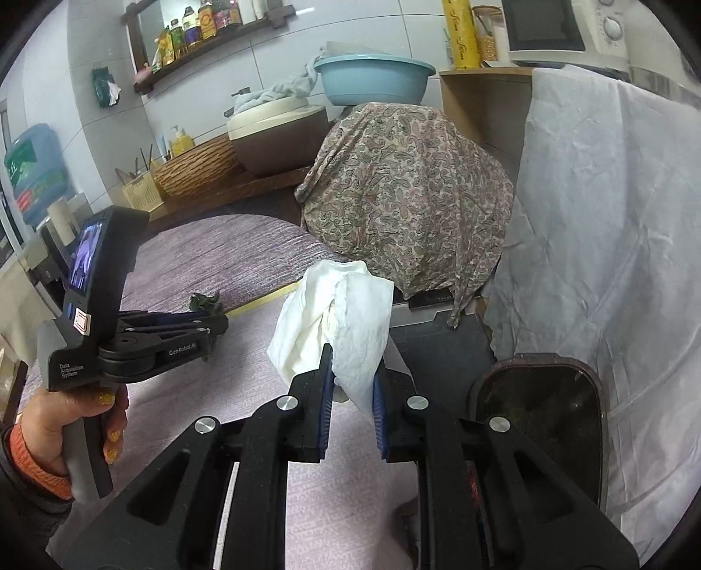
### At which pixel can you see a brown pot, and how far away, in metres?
(276, 136), 0.548 meters

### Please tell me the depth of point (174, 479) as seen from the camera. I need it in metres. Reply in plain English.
Looks like 0.045 meters.

